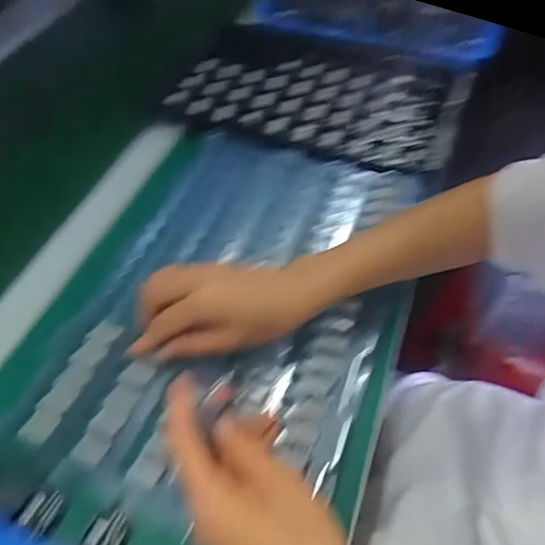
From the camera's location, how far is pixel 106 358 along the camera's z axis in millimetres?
374

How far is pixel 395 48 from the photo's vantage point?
0.63m

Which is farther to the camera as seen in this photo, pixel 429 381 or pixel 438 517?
pixel 429 381

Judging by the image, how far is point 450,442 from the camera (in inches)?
20.24

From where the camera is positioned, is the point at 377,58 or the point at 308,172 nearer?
the point at 308,172

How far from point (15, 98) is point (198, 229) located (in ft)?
2.43

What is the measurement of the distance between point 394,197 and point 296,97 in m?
0.18

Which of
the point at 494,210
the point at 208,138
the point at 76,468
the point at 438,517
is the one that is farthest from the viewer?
the point at 208,138

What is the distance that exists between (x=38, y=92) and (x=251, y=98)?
1.799 feet

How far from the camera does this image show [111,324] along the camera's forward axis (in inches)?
15.47

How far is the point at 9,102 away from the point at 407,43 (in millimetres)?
796

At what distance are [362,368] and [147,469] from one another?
0.17 m

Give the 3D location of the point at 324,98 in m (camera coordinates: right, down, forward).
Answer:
(0.062, -0.205, 0.574)

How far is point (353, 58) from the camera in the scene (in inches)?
24.30

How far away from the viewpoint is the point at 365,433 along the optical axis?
358 mm

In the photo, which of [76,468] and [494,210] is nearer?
[76,468]

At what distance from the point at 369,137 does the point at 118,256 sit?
29.3 cm

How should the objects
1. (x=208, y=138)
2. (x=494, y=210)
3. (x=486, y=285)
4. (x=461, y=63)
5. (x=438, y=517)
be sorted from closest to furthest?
1. (x=494, y=210)
2. (x=438, y=517)
3. (x=208, y=138)
4. (x=486, y=285)
5. (x=461, y=63)

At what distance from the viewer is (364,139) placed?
1.744 ft

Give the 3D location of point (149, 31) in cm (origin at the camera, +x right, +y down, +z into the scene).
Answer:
(-14.6, -28.6, 58.2)

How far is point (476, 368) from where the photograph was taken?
707 mm

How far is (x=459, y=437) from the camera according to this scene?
1.693 feet

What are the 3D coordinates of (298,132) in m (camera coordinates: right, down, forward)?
(0.029, -0.154, 0.540)
